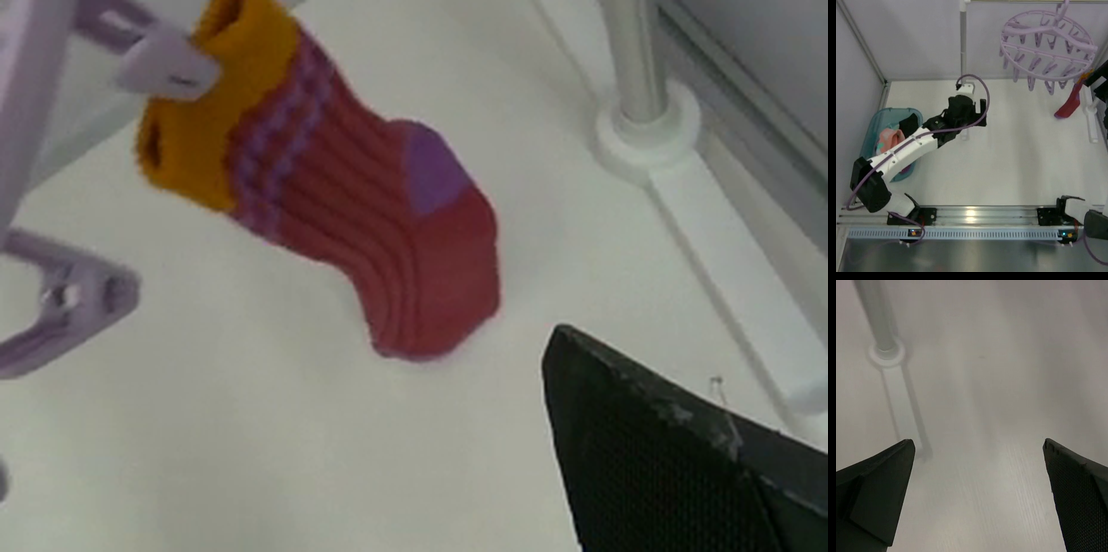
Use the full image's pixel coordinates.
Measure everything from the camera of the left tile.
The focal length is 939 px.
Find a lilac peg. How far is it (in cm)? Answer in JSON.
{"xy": [163, 70], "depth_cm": 23.5}
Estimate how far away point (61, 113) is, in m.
0.710
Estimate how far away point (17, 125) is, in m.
0.180
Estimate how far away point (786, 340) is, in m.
0.458
